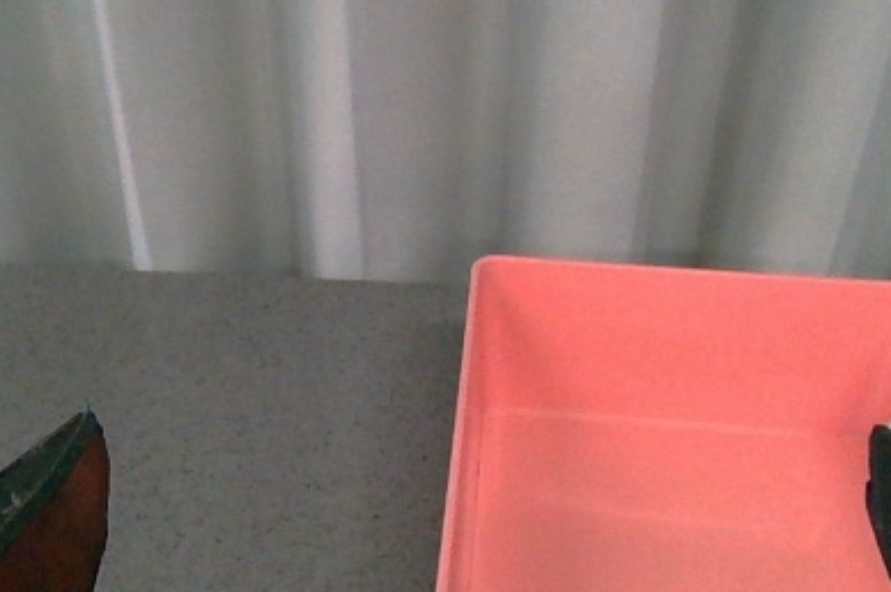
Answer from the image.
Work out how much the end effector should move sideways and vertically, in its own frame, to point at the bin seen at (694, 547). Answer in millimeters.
Move 140 millimeters right and 295 millimeters down.

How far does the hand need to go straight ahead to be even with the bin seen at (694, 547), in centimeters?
Roughly 24.2 centimeters.

